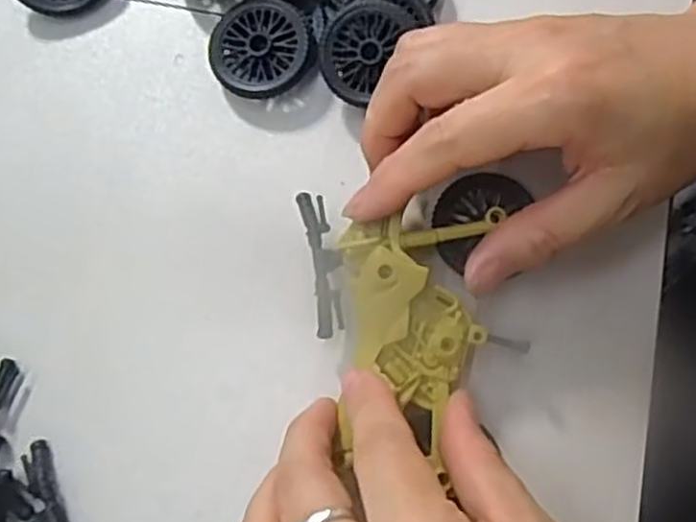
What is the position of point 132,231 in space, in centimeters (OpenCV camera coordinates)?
(-7.5, -1.1, 28.2)

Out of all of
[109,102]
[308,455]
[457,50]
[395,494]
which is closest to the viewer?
[395,494]

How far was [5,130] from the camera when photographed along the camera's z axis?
0.297m

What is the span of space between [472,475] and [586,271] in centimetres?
8.8

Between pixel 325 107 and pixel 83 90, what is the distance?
9.2cm

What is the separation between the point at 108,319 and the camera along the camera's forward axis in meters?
0.276

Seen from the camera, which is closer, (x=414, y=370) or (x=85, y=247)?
(x=414, y=370)

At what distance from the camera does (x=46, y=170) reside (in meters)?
0.291

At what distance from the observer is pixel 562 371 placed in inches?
10.13

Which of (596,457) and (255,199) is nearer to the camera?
(596,457)

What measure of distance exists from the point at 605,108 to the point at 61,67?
205 millimetres

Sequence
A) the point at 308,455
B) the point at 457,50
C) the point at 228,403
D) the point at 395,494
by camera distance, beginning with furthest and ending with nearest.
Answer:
the point at 228,403, the point at 457,50, the point at 308,455, the point at 395,494

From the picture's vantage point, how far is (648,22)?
0.762 feet

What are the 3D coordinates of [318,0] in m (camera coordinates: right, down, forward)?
(-0.010, -0.100, 0.290)

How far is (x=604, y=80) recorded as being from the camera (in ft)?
0.694

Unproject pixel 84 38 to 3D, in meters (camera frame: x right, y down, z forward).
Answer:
(-0.099, -0.086, 0.303)

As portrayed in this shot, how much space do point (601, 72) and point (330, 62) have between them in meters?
0.103

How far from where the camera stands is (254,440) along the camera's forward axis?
0.860 feet

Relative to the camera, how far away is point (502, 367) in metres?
0.260

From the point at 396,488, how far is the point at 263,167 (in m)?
0.141

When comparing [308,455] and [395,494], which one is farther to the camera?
[308,455]

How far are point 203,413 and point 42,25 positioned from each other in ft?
0.529

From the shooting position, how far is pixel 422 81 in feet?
0.748
